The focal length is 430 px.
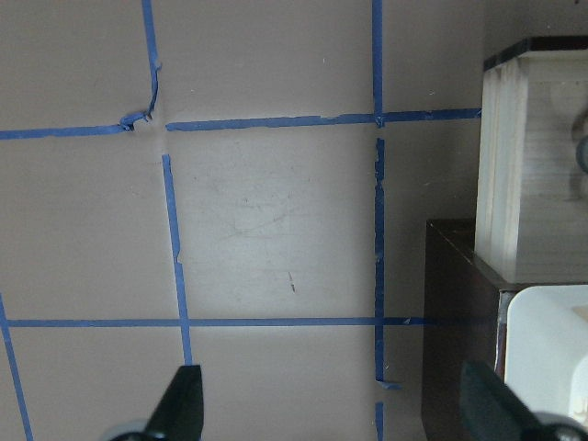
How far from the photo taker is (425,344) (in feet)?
1.647

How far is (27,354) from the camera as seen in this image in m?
0.560

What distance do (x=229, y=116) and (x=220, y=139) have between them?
0.088ft

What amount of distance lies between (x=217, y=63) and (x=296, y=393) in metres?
0.408

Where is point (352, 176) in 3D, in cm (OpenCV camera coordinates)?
(6.2, -5.1, 47.6)

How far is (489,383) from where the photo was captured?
12.7 cm

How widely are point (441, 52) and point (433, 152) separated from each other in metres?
0.102

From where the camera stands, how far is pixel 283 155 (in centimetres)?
47.6

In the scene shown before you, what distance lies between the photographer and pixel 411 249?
1.608ft

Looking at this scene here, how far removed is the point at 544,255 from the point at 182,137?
378 millimetres

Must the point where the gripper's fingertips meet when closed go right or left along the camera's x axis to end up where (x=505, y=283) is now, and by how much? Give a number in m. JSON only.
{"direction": "right", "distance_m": 0.133}

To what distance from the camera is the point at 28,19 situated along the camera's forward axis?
46.1 cm

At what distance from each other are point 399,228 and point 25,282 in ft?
1.532

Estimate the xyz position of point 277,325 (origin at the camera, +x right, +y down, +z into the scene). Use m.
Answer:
(-0.023, 0.128, 0.525)

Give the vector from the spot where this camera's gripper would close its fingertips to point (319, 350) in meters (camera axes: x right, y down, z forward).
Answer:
(0.016, 0.102, 0.368)

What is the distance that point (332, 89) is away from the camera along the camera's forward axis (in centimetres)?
45.6

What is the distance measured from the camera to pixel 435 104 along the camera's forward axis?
452 mm

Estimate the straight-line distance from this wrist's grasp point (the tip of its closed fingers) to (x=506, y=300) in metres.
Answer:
0.171

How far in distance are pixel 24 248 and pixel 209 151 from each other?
26.8 cm

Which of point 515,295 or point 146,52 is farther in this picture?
point 146,52

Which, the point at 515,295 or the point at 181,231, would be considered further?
the point at 181,231

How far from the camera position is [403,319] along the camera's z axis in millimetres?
510

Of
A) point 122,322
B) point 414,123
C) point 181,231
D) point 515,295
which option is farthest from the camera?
point 122,322

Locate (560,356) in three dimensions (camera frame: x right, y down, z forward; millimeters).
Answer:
(140, 71, 224)

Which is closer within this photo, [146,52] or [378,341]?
[146,52]

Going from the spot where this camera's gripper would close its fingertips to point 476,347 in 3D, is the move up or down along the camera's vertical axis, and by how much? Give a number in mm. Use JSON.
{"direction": "down", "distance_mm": 39}

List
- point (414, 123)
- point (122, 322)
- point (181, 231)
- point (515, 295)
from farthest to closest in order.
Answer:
point (122, 322), point (181, 231), point (414, 123), point (515, 295)
